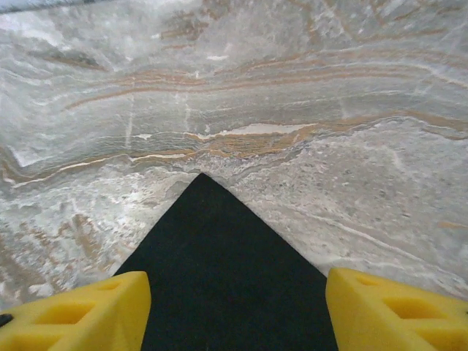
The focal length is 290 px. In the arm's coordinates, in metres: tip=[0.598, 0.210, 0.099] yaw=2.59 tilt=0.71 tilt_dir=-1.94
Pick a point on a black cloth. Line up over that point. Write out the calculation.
Black cloth: at (232, 288)
Spot straight below the gripper: (256, 270)
Offset right in the image: about -0.012 m
Offset up in the image: about -0.009 m
Image right, in the arm's axes = (cos(yaw), sin(yaw)) = (cos(2.59), sin(2.59)) = (-0.852, 0.524)
Image up, in the arm's axes = (-sin(yaw), cos(yaw)) = (-0.524, -0.852)
Move = offset right * image right + offset up * image up = -0.012 * (-0.852, 0.524) + (-0.009) * (-0.524, -0.852) = (0.015, 0.001) m
Target = tip + move = (0.598, 0.210) + (0.015, 0.001) = (0.613, 0.211) m
Distance to move = sqrt(0.015^2 + 0.001^2) = 0.015 m
Lined up before the move (within 0.02 m)? 0.015 < 0.02, so yes
